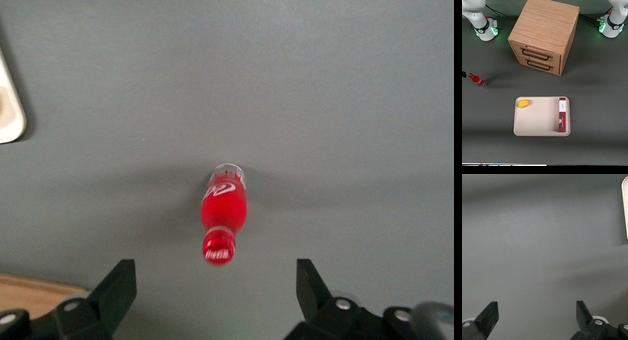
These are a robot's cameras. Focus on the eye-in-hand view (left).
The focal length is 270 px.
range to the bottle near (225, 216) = 253 millimeters
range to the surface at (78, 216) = 422 millimeters
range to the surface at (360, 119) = 371 millimeters
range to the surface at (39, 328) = 95 millimeters
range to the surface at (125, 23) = 342 millimeters
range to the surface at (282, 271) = 444 millimeters
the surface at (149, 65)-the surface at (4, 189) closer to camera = the surface at (149, 65)
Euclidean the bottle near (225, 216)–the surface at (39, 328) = 170 millimeters
